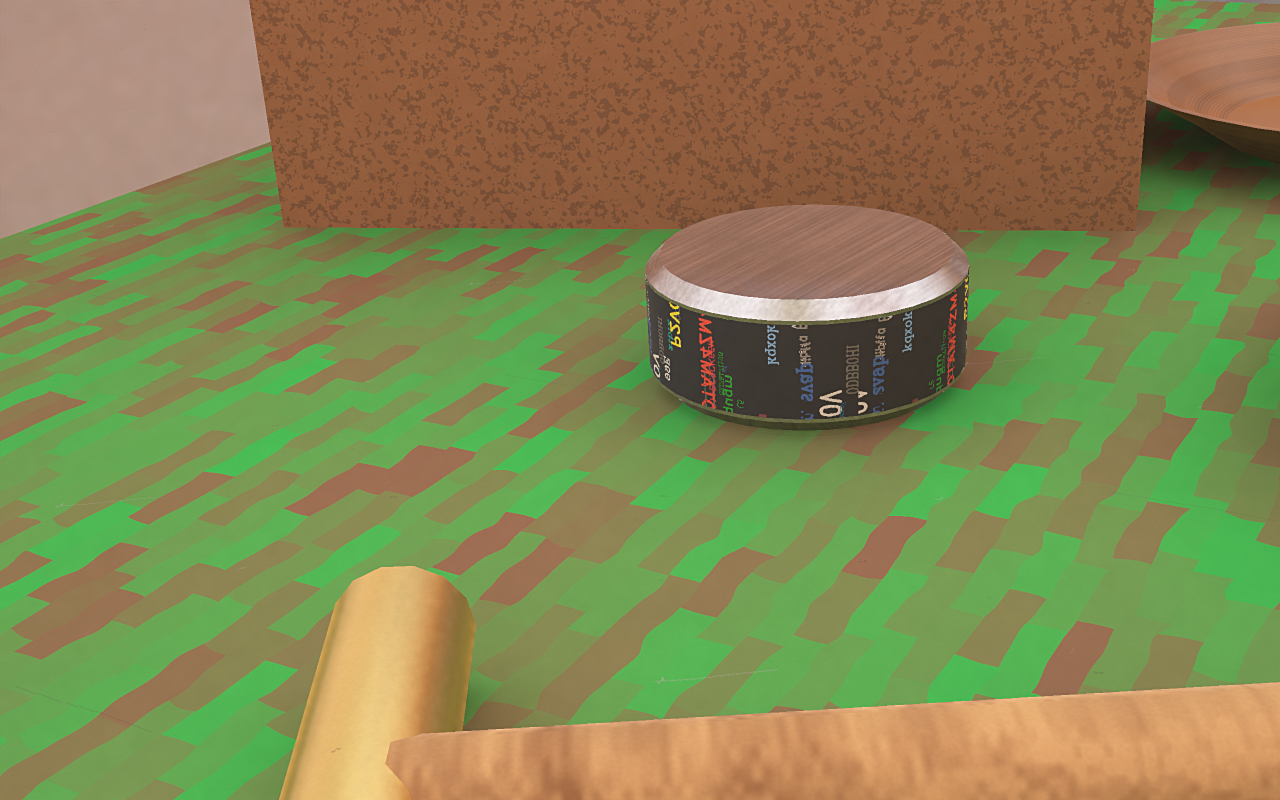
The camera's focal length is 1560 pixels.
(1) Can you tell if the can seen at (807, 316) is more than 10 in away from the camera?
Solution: yep
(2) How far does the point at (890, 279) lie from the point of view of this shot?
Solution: 15.2 in or so.
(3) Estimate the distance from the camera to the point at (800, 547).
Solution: Close to 13.3 in.
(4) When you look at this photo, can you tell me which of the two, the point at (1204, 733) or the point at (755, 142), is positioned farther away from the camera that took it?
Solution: The point at (755, 142) is the farther one.
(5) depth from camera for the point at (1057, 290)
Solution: Looks like 18.6 in.
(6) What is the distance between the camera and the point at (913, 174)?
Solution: Around 20.6 in.
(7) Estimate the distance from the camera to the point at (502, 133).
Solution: Roughly 21.4 in.
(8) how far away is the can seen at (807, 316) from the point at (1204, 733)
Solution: I get 6.5 in.
